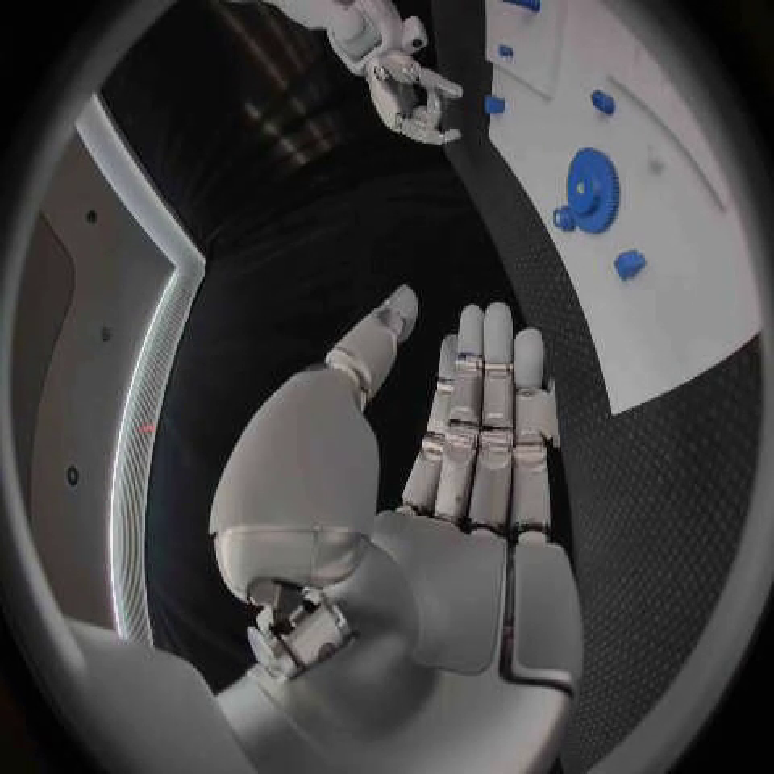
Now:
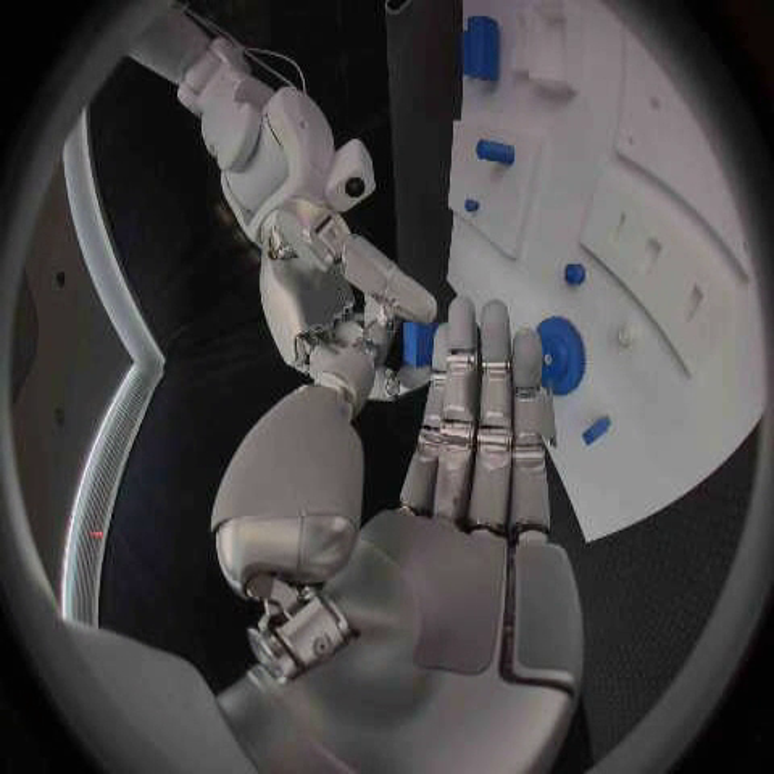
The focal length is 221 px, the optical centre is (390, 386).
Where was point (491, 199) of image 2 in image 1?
[523, 43]
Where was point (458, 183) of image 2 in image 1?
[494, 35]
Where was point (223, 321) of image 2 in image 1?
[260, 213]
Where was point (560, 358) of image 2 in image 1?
[591, 184]
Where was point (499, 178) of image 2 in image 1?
[529, 22]
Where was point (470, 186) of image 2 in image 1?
[504, 34]
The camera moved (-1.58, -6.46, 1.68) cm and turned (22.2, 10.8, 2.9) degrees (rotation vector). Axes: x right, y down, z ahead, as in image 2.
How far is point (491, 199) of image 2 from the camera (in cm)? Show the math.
Match in image 1: (523, 43)
Lens distortion: too large to triangulate
Estimated depth ≈ 19.3 cm
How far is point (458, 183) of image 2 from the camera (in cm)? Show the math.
Match in image 1: (494, 35)
Lens distortion: too large to triangulate
Estimated depth ≈ 23.7 cm
